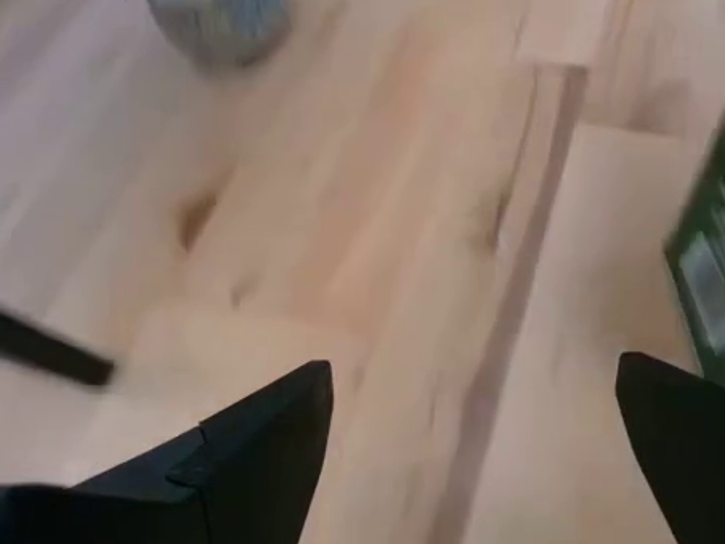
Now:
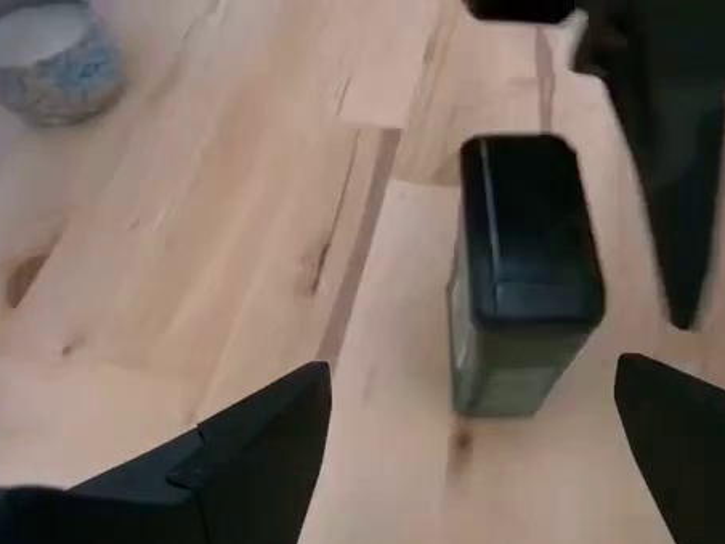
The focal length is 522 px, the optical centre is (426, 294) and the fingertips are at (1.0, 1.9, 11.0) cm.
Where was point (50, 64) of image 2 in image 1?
[225, 2]
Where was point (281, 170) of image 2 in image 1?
[452, 114]
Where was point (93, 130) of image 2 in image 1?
[259, 73]
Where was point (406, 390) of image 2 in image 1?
[598, 364]
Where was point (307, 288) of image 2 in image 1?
[484, 244]
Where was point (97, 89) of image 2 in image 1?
[264, 27]
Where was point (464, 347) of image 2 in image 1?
out of view
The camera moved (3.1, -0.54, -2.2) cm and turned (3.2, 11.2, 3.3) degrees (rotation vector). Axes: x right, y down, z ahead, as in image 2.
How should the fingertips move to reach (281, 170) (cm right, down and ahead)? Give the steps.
In image 1: (452, 114)
Lens distortion: small
With the camera's turn undone = (452, 114) rotated by (-3.2, -11.2, -3.3) degrees = (340, 146)
Parallax in x = 340 - 281 = 59 px
Pixels from centre = 340 - 426 = -86 px
Depth = (focal length × move right - pixels from centre × move ahead) / parallax = (522 × 3.1 - (-86) × (-2.2)) / 59 = (1618.2 - 189.2) / 59 = 1429 / 59 = 24.2 cm
Right of the camera = (x - centre x) × depth / focal length = (281 - 426) × 24.2 / 522 = -6.7 cm
Down from the camera = (y - centre y) × depth / focal length = (170 - 294) × 24.2 / 522 = -5.7 cm
From the fingertips = (right, down, depth) - fingertips = (-6.7, -5.7, 24.2) - (1.0, 1.9, 11.0) = (-7.7, -7.6, 13.2) cm
Between the fingers? no
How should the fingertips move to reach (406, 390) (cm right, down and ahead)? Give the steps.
In image 1: (598, 364)
Lens distortion: small
With the camera's turn undone = (598, 364) rotated by (-3.2, -11.2, -3.3) degrees = (496, 383)
Parallax in x = 496 - 406 = 90 px
Pixels from centre = 496 - 426 = 70 px
Depth = (focal length × move right - pixels from centre × move ahead) / parallax = (522 × 3.1 - 70 × (-2.2)) / 90 = (1618.2 - (-154)) / 90 = 1772.2 / 90 = 19.7 cm
Right of the camera = (x - centre x) × depth / focal length = (406 - 426) × 19.7 / 522 = -0.8 cm
Down from the camera = (y - centre y) × depth / focal length = (390 - 294) × 19.7 / 522 = 3.6 cm
From the fingertips = (right, down, depth) - fingertips = (-0.8, 3.6, 19.7) - (1.0, 1.9, 11.0) = (-1.8, 1.7, 8.7) cm
Between the fingers? no
